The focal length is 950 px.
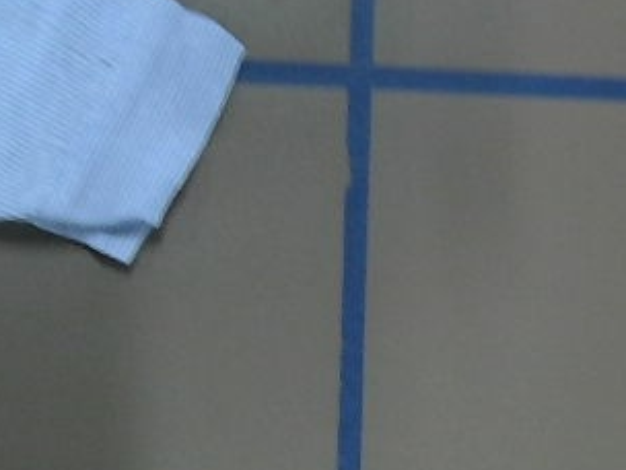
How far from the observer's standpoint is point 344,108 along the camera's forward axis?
15.81 inches

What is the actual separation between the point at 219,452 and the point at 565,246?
167 mm

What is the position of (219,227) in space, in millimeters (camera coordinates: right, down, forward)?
(-38, -3, 393)

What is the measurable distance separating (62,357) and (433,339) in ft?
0.50

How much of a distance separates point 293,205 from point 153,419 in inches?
4.12

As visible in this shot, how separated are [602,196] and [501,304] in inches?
2.46

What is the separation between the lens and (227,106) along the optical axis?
1.312 feet

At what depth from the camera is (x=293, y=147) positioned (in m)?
0.40

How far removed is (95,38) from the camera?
0.40 m

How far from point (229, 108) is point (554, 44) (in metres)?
0.14

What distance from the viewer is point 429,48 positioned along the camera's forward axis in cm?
40.6

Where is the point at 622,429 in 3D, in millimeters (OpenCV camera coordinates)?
(129, 81, 391)

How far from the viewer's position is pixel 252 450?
0.38 meters

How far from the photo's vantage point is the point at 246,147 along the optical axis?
1.306 feet

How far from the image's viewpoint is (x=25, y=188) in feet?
1.25

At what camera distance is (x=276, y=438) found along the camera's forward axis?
383mm

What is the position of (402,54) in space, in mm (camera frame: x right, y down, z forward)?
(37, -74, 406)
